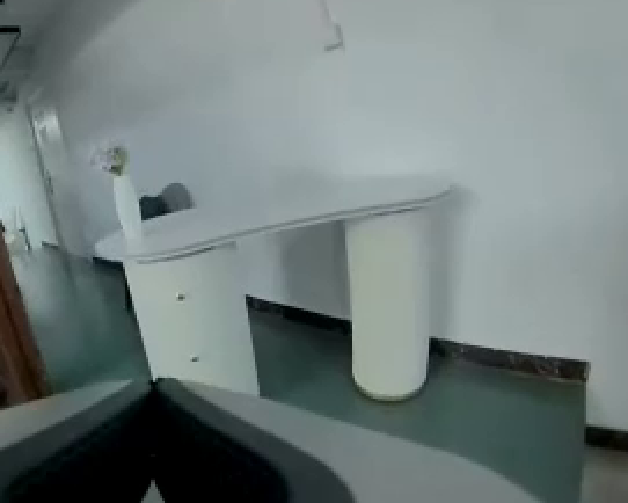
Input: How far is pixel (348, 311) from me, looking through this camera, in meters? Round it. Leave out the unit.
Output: 1.7
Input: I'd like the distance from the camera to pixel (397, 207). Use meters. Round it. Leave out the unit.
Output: 1.0
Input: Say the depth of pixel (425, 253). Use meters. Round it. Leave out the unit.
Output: 1.2
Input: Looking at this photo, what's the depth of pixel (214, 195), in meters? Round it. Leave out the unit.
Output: 2.0
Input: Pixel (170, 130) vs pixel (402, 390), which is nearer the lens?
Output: pixel (402, 390)
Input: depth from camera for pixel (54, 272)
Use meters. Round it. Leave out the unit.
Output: 3.1
